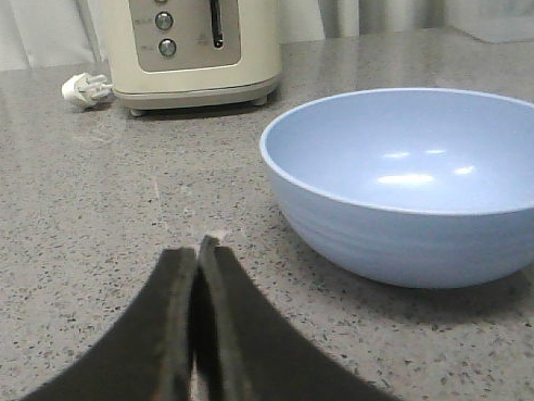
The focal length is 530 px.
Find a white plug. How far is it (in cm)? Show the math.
Pixel: (87, 88)
Edges: (76, 75), (97, 103)
Apparent size = √((97 − 76)² + (103 − 75)²) = 35 px
Actual size ≈ 3.2 cm
Distance = focal length × actual size / apparent size = 530 × 3.2 / 35 = 48.5 cm
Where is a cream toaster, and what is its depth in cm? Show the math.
Pixel: (189, 11)
Edges: (103, 19), (277, 12)
Apparent size = √((277 − 103)² + (19 − 12)²) = 174 px
Actual size ≈ 13.8 cm
Distance = focal length × actual size / apparent size = 530 × 13.8 / 174 = 42.0 cm
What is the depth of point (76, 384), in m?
0.067
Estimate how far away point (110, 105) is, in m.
0.512
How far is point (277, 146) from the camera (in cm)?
26.3
